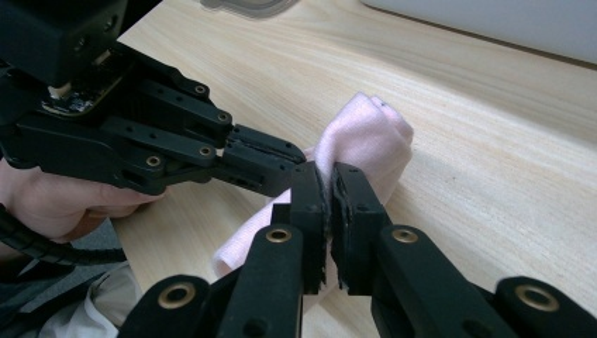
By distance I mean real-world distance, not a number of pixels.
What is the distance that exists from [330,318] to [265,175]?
0.255ft

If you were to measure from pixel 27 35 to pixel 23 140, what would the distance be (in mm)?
42

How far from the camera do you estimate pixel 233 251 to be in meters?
0.10

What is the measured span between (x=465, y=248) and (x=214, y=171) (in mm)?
127

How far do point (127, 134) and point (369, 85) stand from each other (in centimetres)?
15.3

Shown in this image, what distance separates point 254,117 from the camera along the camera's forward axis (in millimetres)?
238

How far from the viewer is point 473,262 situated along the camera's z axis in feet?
0.46

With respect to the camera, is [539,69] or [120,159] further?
[539,69]

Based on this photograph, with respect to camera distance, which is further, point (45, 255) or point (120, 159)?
point (45, 255)

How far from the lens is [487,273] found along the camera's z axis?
5.41 inches

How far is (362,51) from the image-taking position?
22.9cm

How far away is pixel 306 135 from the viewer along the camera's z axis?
8.32 inches

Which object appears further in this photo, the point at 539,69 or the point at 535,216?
the point at 539,69

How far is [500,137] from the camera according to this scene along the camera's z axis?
6.46 inches

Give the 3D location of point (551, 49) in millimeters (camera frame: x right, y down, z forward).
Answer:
(142, -67, 171)

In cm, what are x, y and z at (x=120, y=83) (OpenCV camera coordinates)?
(-8.8, -4.2, 15.1)

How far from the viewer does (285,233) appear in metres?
0.07
